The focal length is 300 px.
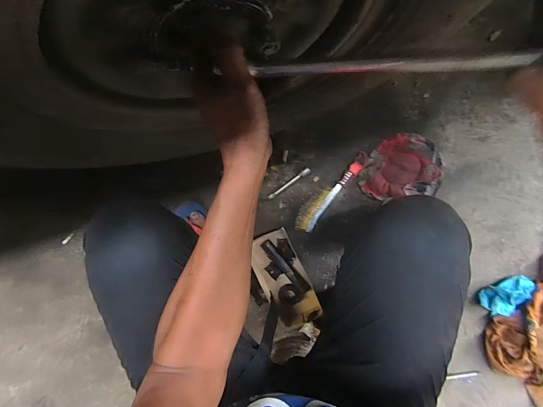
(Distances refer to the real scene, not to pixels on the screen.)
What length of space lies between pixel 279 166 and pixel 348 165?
0.550ft

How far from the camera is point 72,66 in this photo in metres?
0.328

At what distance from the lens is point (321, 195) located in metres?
0.729

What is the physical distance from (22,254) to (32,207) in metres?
0.128

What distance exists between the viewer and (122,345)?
35.1cm

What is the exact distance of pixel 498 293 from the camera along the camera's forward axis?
67.1 cm

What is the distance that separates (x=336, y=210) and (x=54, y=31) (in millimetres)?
612

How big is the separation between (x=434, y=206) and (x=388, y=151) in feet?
1.317

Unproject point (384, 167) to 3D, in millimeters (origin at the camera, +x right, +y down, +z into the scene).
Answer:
(269, -87, 719)

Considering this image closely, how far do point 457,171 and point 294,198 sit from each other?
38.6cm

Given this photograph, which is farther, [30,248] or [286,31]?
[30,248]

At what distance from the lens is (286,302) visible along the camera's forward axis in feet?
2.483

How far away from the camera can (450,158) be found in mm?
712

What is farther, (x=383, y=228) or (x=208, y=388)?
(x=383, y=228)

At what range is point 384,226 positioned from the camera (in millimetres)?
358

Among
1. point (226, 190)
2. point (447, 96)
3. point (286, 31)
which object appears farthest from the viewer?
point (447, 96)

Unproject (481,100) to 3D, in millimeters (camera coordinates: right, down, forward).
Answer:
(484, -239, 697)

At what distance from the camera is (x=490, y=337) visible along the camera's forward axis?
68.9 cm

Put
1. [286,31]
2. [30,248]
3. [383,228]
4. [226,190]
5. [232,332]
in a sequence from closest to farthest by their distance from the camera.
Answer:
[226,190] → [232,332] → [383,228] → [286,31] → [30,248]

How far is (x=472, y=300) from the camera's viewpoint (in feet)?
2.317

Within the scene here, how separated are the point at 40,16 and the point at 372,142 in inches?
25.34

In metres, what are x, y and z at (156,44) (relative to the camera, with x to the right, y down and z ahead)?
(-0.126, -0.175, 0.332)

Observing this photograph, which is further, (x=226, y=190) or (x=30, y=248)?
(x=30, y=248)
